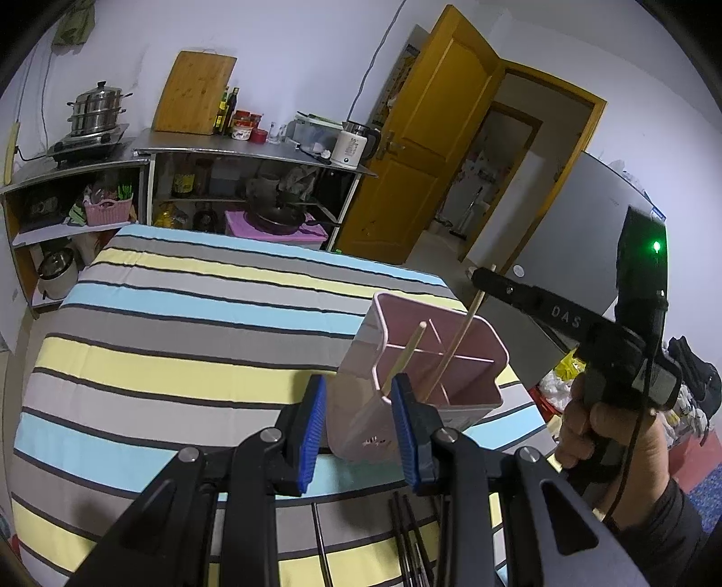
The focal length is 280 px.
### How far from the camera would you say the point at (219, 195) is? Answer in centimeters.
The depth is 124.0cm.

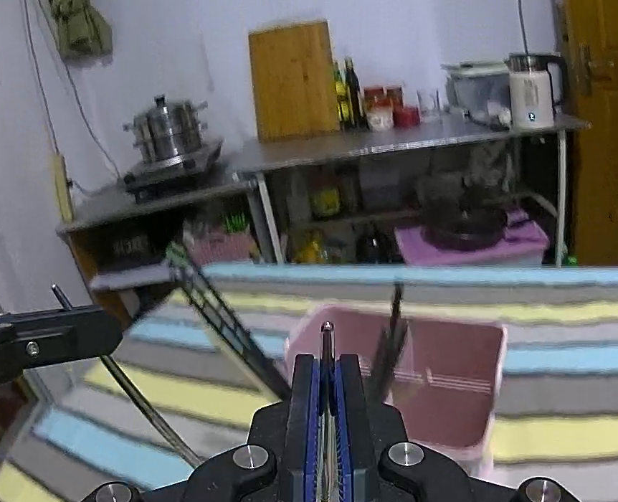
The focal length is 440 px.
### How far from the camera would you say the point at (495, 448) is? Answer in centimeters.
The depth is 32.8cm.

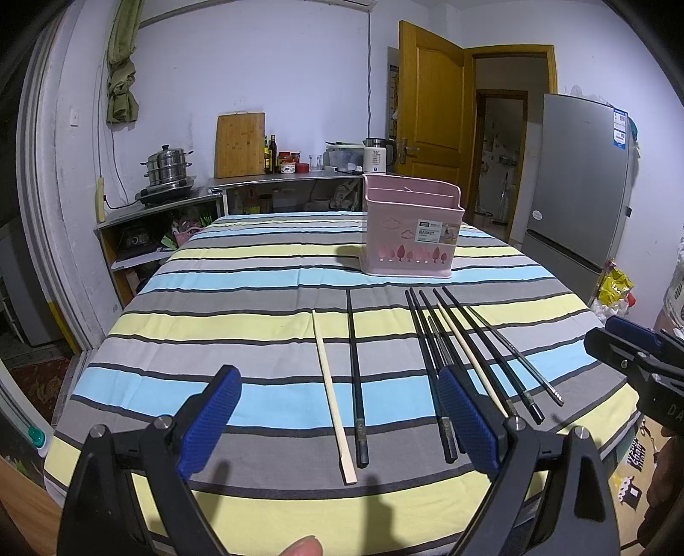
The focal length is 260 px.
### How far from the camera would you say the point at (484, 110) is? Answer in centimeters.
The depth is 249.4cm.

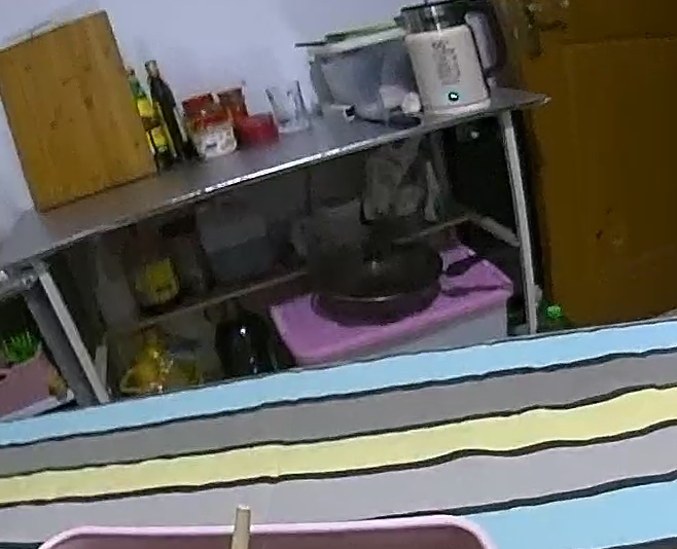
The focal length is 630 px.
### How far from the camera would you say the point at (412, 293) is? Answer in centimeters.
The depth is 136.0cm.

